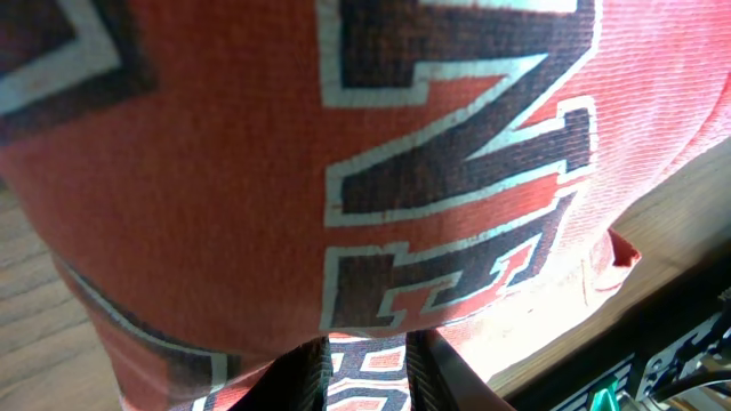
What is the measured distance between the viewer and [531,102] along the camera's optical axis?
0.213 feet

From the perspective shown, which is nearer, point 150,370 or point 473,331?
point 150,370

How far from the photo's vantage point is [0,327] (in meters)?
0.101

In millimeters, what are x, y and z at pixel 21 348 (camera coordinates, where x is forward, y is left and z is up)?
(106, 100, -41)

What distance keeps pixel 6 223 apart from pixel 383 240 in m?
0.094

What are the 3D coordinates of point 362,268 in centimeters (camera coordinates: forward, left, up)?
(6.9, 0.1, -1.2)

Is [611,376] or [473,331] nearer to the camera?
[473,331]

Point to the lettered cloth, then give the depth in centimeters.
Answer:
(344,171), 5.7 centimeters

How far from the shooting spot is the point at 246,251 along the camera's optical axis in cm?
6.1

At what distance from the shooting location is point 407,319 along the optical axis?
83 millimetres

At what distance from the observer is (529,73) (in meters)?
0.062

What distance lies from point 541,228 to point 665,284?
0.910 ft

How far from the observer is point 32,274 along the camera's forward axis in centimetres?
9.8

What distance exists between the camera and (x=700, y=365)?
296 mm

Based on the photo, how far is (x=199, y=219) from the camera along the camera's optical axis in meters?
0.057

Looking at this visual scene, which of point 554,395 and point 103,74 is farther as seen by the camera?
point 554,395

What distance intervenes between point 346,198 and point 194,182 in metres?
0.023

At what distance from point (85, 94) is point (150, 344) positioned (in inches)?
1.95
